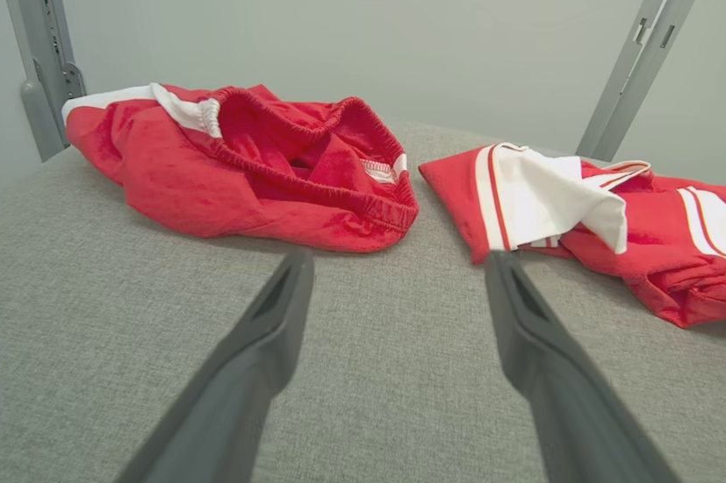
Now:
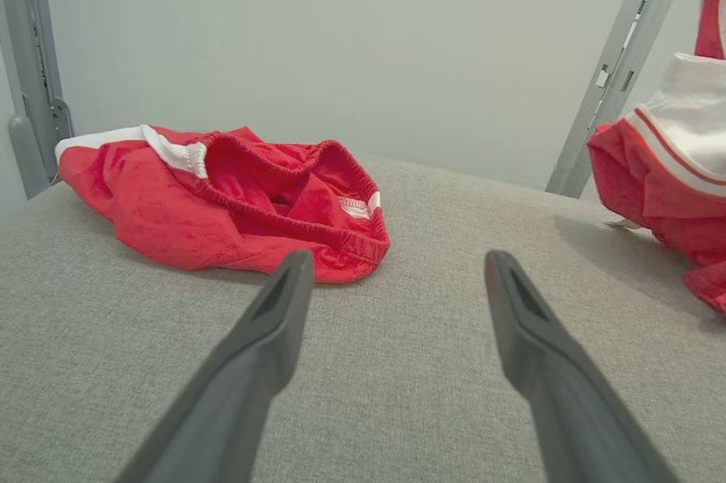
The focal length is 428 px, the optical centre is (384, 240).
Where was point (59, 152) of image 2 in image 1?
[65, 113]
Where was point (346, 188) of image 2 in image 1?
[369, 150]
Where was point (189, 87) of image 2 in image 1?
[201, 48]
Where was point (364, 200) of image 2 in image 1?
[389, 163]
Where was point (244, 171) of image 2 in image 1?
[261, 131]
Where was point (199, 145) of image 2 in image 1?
[212, 102]
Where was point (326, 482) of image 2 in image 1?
[356, 467]
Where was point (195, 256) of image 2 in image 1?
[210, 222]
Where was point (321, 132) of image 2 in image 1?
[342, 90]
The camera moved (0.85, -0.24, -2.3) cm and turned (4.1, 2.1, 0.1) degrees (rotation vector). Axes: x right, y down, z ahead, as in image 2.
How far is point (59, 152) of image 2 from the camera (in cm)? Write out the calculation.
In image 1: (65, 113)
Lens distortion: too large to triangulate
Depth ≈ 33.3 cm
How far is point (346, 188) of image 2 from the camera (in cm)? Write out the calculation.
In image 1: (369, 150)
Lens distortion: small
Corrected for the turn = (369, 150) rotated by (-4.1, -2.1, -0.1) degrees = (353, 181)
Parallax in x = 353 − 346 = 7 px, too small to triangulate
Depth ≈ 37.1 cm
